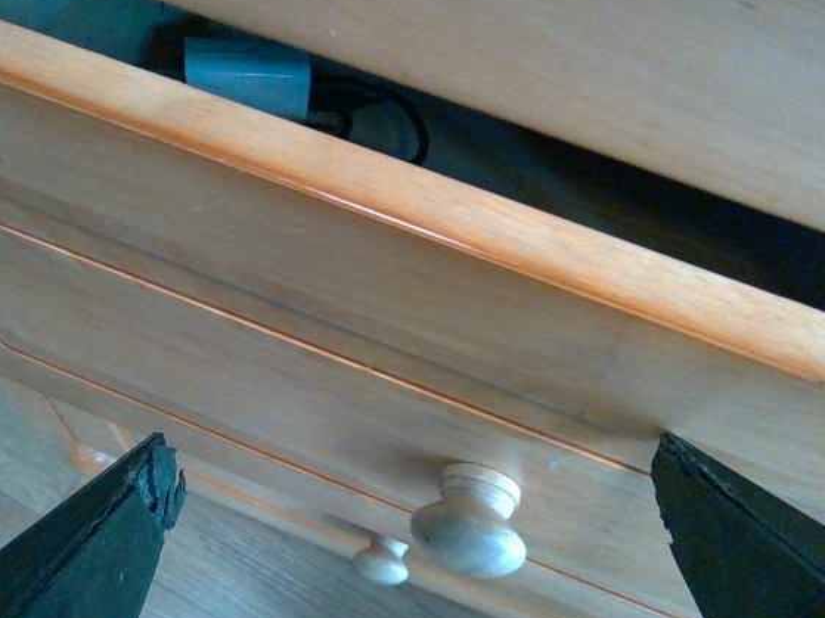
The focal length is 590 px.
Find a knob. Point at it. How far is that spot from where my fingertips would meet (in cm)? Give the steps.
Where the fingertips would meet: pixel (399, 447), depth ≈ 10.0 cm
Knob: pixel (462, 530), depth ≈ 11.4 cm
Forward = object depth - fingertip depth = 11.4 - 10.0 = 1.4 cm
Right of the fingertips ≈ 1.3 cm
Down from the fingertips ≈ 1.9 cm
Straight-line distance = √(forward² + right² + down²) = √(1.4² + 1.3² + 1.9²) = 2.7 cm
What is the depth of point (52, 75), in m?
0.085
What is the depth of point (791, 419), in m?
0.085
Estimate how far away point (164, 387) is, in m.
0.156
